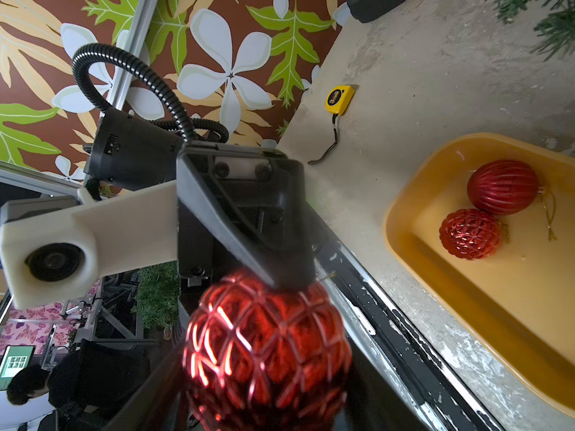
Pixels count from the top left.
From the spot at pixel (321,25), how far is the yellow tray seen at (406,208)?
(A) 88.9cm
(B) 56.4cm
(B)
Find the depth of the spot at pixel (541,77).
(A) 22.9cm
(B) 32.2cm
(B)
Farther one, the spot at pixel (106,88) or the yellow tray seen at (406,208)?
(A) the yellow tray seen at (406,208)
(B) the spot at pixel (106,88)
(B)
What's the range from the camera to the spot at pixel (321,25)?
(A) 18.0cm
(B) 66.2cm
(C) 127.2cm
(D) 34.5cm
(B)
Depth reading at the spot at pixel (372,134)?
(A) 9.0cm
(B) 48.0cm
(C) 27.4cm
(D) 15.7cm
(B)
From where the camera is, is the spot at pixel (332,153) the more distant one compared to the spot at pixel (507,134)?
(A) Yes
(B) No
(A)
i need the depth for the spot at pixel (164,198)
(A) 12.4cm
(B) 7.7cm
(A)
